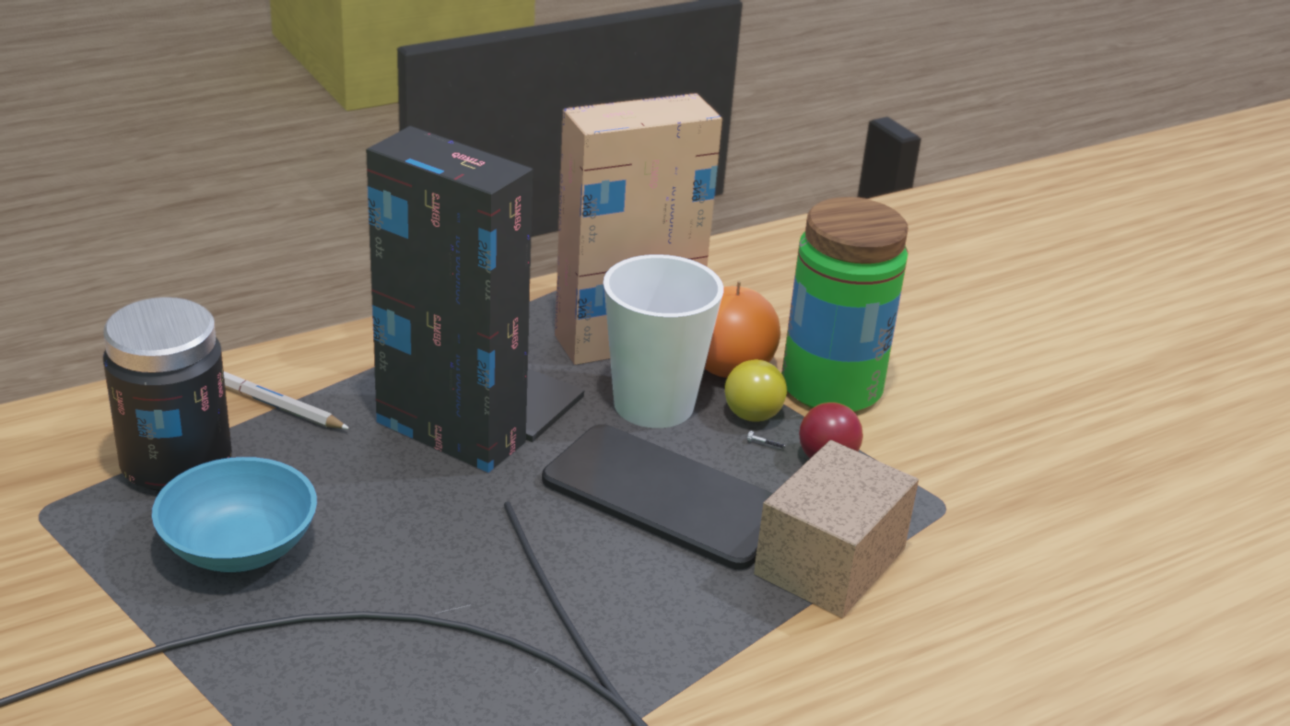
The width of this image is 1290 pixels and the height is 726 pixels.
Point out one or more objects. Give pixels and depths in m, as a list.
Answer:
- phone [662, 494]: 0.929 m
- bolt [763, 440]: 0.988 m

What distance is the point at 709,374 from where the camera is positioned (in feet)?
3.461

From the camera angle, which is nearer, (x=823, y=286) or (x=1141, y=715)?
(x=1141, y=715)

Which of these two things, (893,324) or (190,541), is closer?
(190,541)

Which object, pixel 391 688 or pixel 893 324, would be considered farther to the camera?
pixel 893 324

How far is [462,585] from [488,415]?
111mm

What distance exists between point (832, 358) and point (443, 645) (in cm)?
32.3

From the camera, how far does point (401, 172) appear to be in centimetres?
87.3

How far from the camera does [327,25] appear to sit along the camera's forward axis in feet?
9.180

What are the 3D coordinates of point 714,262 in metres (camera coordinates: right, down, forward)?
(0.053, -0.077, 1.184)

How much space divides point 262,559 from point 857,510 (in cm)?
32.4

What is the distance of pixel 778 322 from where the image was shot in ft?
3.398

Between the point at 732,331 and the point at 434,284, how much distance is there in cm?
21.5

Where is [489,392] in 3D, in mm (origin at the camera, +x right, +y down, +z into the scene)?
(-91, 18, 916)

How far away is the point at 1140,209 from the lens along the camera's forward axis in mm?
1304

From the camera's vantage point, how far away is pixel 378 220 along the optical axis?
900 millimetres

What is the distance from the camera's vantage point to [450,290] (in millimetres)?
894

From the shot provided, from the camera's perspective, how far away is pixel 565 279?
104.0cm
